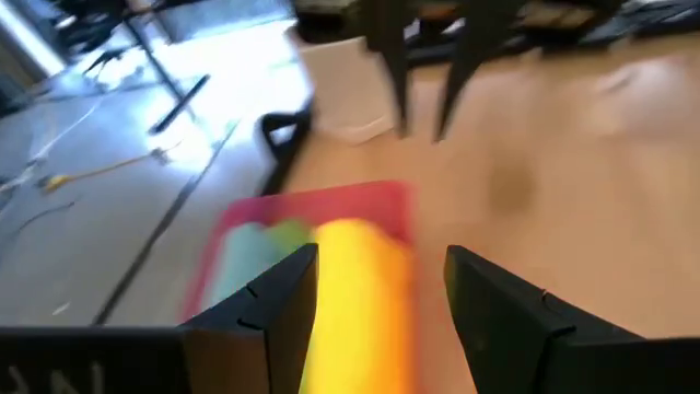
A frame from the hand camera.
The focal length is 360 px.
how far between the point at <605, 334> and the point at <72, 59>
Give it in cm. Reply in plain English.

roughly 486cm

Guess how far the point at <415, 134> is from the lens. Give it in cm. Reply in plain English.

46cm from the camera.

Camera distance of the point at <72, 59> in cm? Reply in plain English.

Roughly 363cm from the viewpoint.

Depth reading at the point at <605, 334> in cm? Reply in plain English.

Approximately 6cm.

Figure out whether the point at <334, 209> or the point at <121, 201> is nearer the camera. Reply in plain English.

Going with the point at <334, 209>.

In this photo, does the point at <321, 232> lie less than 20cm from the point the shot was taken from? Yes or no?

No.

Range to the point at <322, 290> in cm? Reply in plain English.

It's about 28cm away.

